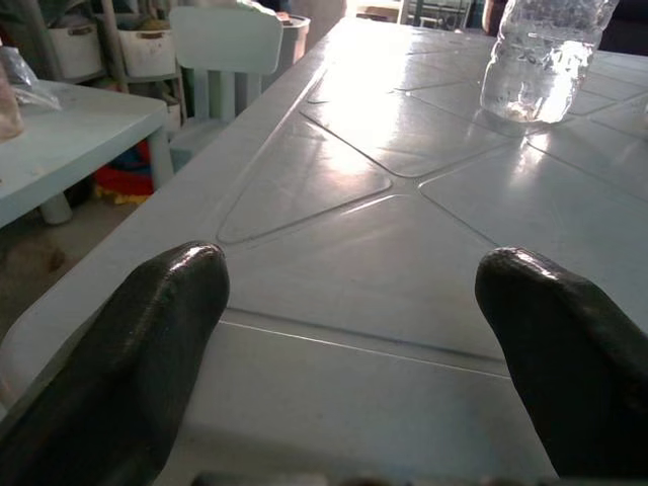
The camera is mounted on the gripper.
does pixel (50, 185) sit further than 10 inches away from the lens
[A] No
[B] Yes
[B]

From where this photo was taken, how far away is pixel (329, 83)?
[A] 6.7 inches
[B] 9.4 inches
[C] 13.2 inches
[D] 18.6 inches
[C]

Checking: how far is pixel (619, 314) from my camera right now?
[A] 2.7 inches
[B] 5.8 inches
[A]

Please report the distance between the lens and pixel (337, 419).
[A] 1.7 inches
[B] 5.1 inches
[C] 3.5 inches
[D] 2.4 inches
[C]

For this image, determine the depth of pixel (375, 249).
[A] 3.2 inches
[B] 1.8 inches
[C] 5.6 inches
[D] 9.9 inches
[C]

Compute the depth of pixel (20, 84) in camera coordinates.
[A] 19.7 inches
[B] 35.7 inches
[B]

Depth reading at pixel (517, 205)?
[A] 20.3 inches
[B] 33.8 inches
[C] 7.3 inches
[D] 12.2 inches
[C]

